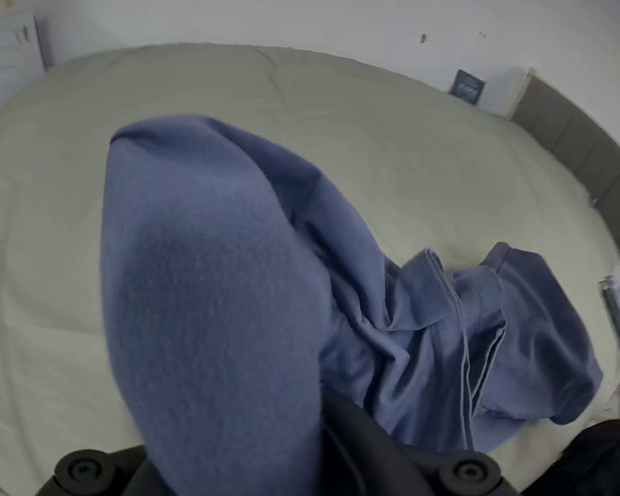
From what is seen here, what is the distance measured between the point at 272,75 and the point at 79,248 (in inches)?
19.82

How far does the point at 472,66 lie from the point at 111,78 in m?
1.352

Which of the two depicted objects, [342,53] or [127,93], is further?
[342,53]

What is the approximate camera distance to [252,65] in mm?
526

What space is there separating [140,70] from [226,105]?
0.463 metres

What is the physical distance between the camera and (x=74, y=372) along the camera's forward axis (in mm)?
117

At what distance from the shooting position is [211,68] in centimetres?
49.8

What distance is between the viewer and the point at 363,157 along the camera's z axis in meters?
0.305

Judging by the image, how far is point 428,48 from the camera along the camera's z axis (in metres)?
0.788

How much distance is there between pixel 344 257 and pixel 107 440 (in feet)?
0.622

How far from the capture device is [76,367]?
11.9cm

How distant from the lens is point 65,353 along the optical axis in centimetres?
12.2

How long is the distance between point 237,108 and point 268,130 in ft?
0.303

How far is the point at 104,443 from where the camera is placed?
0.097 m

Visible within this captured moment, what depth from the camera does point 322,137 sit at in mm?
320

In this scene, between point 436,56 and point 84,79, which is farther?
point 436,56

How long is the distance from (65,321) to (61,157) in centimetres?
28.6

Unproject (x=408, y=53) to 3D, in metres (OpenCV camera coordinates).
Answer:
(0.422, -0.781, 0.818)

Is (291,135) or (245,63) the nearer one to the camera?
(291,135)

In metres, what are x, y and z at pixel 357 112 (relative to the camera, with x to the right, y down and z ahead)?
(0.083, -0.227, 0.395)

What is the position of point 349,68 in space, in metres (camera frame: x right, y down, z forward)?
(0.125, -0.501, 0.613)

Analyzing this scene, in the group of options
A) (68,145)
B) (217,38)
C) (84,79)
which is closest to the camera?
(68,145)

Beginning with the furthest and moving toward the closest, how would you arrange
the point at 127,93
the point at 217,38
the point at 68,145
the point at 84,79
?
the point at 217,38 → the point at 84,79 → the point at 127,93 → the point at 68,145
